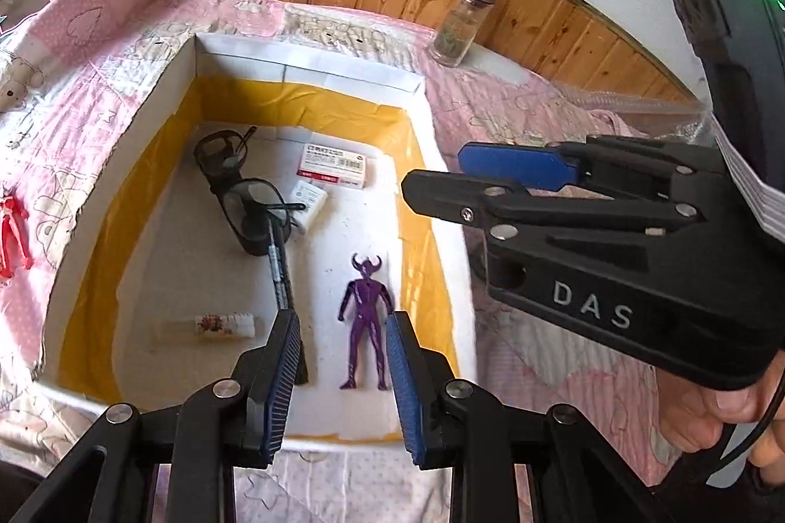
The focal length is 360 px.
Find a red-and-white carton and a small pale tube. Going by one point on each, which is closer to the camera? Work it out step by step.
Red-and-white carton: pixel (336, 165), depth ≈ 37.1 cm
Small pale tube: pixel (210, 326), depth ≈ 25.8 cm
Depths: 25.8 < 37.1
Closer: small pale tube
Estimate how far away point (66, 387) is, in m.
0.137
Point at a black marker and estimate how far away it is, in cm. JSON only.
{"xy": [283, 276], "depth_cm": 28.6}
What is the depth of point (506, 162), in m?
0.148
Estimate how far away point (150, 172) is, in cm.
25.8
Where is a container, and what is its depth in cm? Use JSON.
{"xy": [169, 88], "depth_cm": 25.6}
